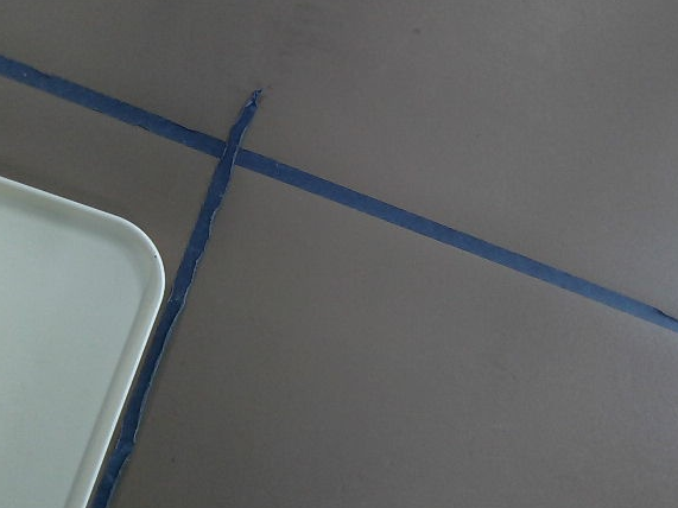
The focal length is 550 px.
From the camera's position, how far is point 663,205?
36.8 cm

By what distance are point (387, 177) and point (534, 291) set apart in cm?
11.6

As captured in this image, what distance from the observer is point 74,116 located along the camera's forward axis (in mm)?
285

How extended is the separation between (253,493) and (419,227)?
0.175 metres

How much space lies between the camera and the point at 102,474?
0.914ft

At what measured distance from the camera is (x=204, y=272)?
0.972 ft

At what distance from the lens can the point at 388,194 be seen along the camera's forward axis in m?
0.323

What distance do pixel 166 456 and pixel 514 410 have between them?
203 mm

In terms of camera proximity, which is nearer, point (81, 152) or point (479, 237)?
point (81, 152)

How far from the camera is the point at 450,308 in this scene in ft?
1.079

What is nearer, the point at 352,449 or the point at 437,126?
the point at 352,449

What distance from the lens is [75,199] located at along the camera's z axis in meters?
0.283

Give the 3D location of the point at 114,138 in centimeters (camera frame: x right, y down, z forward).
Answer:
(-11.8, -6.1, 28.9)

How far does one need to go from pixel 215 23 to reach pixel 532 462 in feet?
1.037

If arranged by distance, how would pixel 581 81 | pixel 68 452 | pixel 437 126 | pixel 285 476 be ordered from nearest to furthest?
1. pixel 68 452
2. pixel 285 476
3. pixel 437 126
4. pixel 581 81

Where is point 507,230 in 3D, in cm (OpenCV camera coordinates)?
(10.3, -1.4, 34.0)

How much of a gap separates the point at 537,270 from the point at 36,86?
301mm

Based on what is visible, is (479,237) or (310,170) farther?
(479,237)

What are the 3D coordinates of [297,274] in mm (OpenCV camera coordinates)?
(-23, 12, 308)

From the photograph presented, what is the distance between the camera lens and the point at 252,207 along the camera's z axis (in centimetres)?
30.4

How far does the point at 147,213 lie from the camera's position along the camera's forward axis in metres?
0.291

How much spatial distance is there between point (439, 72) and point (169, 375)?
0.234 metres

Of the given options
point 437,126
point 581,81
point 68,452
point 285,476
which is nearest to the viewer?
point 68,452
